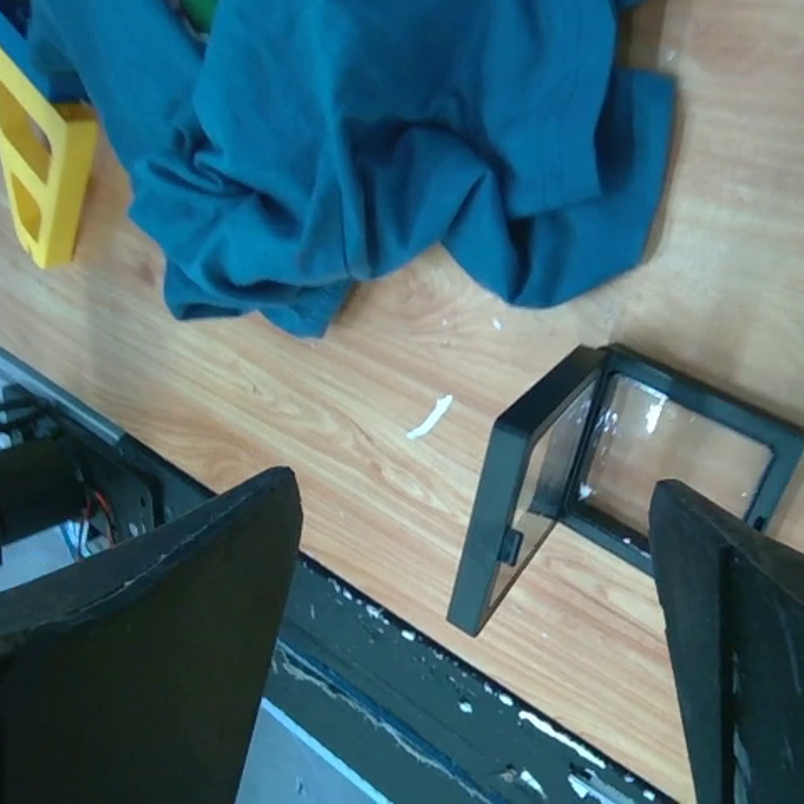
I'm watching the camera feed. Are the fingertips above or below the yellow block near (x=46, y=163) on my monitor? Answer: below
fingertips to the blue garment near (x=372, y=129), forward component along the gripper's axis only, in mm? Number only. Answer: 120
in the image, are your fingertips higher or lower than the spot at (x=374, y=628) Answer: higher
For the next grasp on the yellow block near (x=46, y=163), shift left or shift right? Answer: left
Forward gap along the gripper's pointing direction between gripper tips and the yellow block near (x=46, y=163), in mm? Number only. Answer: 273
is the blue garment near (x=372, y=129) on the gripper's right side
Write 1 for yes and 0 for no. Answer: 0
